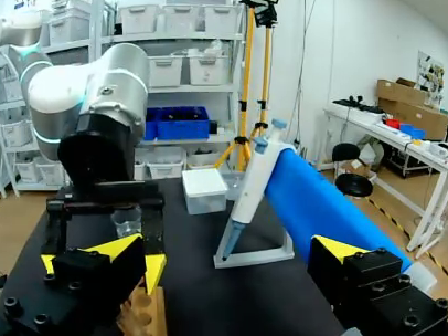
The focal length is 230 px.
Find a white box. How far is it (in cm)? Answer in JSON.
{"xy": [205, 186], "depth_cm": 59.2}
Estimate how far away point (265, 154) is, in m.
0.27
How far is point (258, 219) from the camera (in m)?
0.57
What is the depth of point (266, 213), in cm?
59.2
